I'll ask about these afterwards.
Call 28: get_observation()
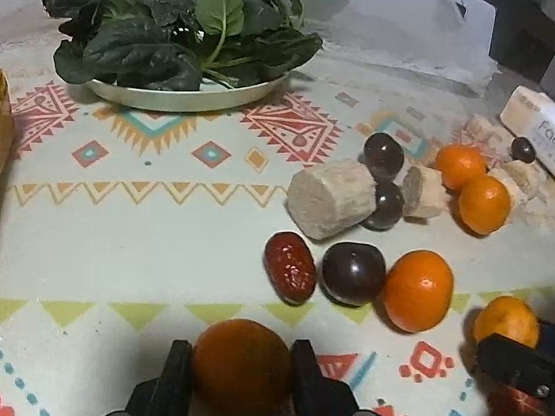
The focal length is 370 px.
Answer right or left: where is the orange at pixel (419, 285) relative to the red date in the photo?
right

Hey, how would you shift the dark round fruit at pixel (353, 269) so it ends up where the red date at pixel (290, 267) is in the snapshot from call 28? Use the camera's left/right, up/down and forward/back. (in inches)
left by 1.0, up by 0.0 and forward by 0.1

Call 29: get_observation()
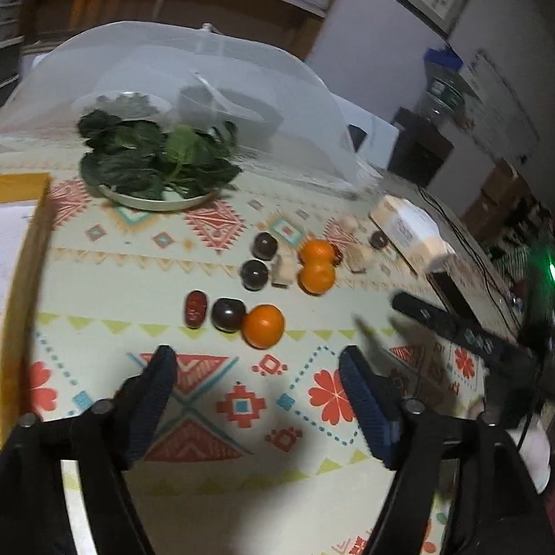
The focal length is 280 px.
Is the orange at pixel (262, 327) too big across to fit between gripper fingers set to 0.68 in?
yes

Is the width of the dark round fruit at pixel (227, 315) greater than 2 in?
no

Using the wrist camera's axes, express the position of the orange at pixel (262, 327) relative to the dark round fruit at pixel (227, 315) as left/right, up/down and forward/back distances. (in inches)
right by 1.1, down by 0.3 and back by 0.3

